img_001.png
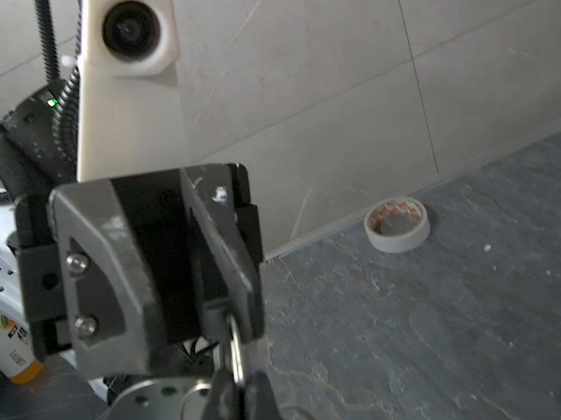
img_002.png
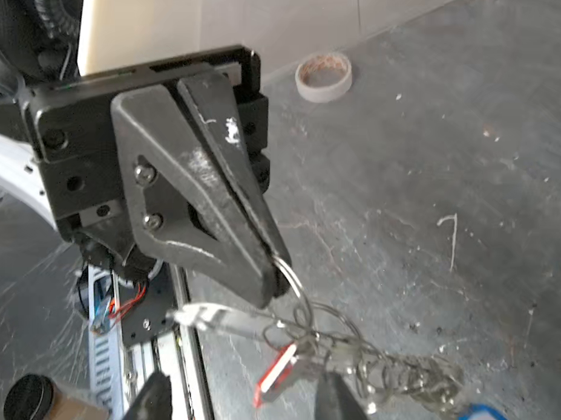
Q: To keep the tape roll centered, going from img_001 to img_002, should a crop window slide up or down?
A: up
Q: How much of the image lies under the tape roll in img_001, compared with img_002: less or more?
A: less
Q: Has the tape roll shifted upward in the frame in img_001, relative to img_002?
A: no
